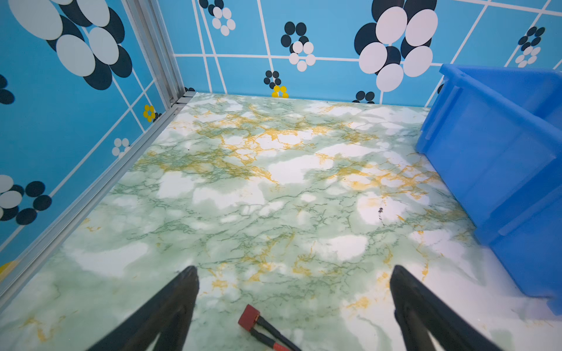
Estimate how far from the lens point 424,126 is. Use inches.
11.3 in
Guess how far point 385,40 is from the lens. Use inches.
15.0 in
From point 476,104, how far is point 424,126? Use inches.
2.9 in
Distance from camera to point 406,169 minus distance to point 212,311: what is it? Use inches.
4.7 in
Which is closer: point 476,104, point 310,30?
point 476,104
